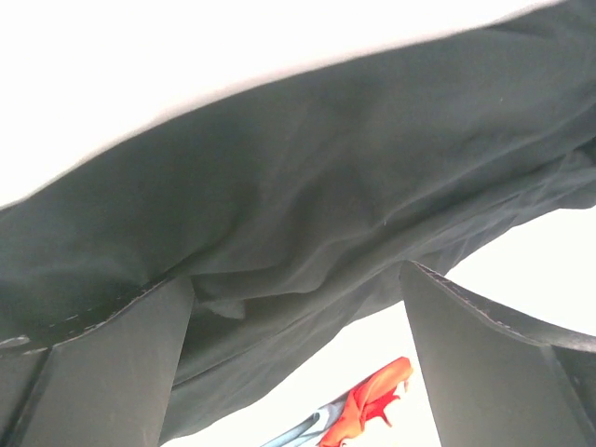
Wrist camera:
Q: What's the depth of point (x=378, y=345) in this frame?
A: about 42.9 cm
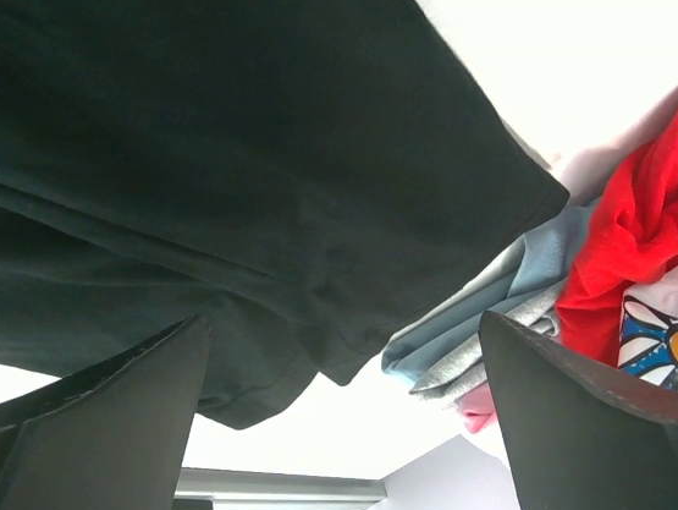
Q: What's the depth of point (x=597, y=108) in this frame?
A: about 18.1 cm
